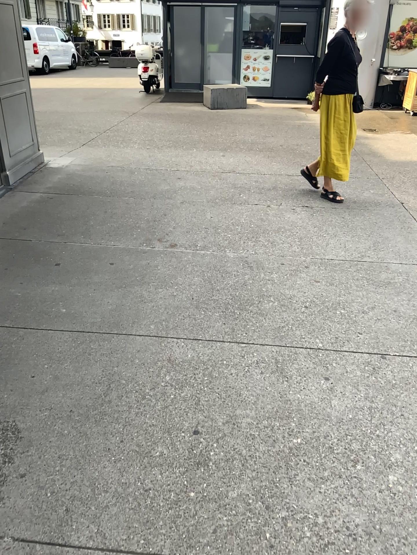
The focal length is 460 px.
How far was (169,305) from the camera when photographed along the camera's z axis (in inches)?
107

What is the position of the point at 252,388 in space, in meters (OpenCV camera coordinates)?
(0.20, 0.52, 2.08)

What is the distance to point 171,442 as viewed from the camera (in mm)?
1784

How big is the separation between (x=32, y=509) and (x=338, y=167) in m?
3.72

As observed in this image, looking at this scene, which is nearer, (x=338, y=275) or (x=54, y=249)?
(x=338, y=275)

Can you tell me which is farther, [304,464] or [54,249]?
[54,249]

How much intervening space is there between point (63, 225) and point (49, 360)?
183 centimetres

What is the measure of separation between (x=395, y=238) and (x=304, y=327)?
1.62 meters

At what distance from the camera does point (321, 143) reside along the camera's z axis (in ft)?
14.0

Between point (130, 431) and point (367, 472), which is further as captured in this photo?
point (130, 431)

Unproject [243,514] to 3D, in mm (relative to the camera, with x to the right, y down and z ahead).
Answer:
(117, 797, 1520)

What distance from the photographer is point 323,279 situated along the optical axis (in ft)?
9.94

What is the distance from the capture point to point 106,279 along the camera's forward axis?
2.99 meters

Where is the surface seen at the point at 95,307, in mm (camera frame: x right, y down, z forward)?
(-647, 211, 2674)

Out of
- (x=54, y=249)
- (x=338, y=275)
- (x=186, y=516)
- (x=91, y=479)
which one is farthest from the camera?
(x=54, y=249)

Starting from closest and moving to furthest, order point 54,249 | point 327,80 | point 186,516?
point 186,516 → point 54,249 → point 327,80

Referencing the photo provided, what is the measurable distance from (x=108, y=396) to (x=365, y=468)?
1066mm

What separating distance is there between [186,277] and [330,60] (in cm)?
238

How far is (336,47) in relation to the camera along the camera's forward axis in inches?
154

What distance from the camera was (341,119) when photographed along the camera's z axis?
162 inches

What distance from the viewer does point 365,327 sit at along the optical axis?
8.29 feet

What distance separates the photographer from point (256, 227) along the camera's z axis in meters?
3.85

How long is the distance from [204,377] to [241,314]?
1.93 ft
